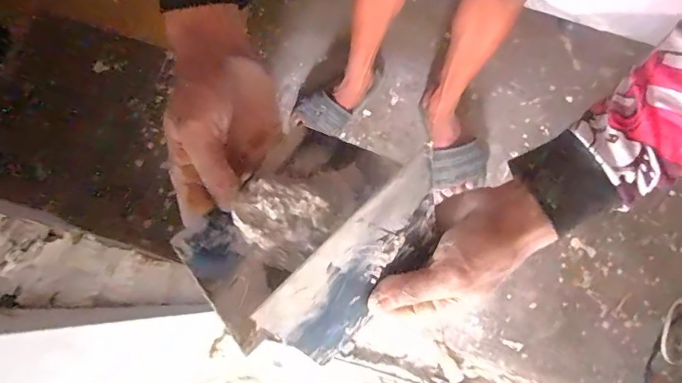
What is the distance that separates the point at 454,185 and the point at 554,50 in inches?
18.17

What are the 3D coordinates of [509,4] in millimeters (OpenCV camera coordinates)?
(257, -285, 668)

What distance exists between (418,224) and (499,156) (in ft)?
2.726

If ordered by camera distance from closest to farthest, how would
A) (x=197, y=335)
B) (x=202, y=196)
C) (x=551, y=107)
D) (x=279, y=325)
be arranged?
(x=279, y=325) → (x=202, y=196) → (x=197, y=335) → (x=551, y=107)

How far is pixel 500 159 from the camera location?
1.058 metres

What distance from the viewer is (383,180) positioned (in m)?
0.281

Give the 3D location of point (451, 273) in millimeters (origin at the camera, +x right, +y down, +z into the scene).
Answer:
(71, 53, 284)

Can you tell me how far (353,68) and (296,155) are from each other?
0.665 m

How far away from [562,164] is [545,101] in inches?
34.84

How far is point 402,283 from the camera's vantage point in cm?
29.8

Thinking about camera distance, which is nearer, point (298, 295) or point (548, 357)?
point (298, 295)

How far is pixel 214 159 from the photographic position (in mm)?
290

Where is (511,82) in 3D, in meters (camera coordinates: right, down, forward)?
(0.427, -0.274, 1.098)

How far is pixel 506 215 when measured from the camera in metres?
0.302

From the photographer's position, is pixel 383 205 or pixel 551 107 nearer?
pixel 383 205

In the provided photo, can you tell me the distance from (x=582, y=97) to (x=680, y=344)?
611 millimetres

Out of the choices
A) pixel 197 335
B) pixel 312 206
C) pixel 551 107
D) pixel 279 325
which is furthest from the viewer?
pixel 551 107

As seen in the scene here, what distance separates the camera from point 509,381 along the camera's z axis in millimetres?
943

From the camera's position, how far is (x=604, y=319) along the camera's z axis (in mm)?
991

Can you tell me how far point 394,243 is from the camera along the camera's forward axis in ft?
0.966

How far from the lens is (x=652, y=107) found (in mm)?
286

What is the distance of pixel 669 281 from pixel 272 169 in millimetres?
1109

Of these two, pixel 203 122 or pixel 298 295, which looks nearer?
pixel 298 295
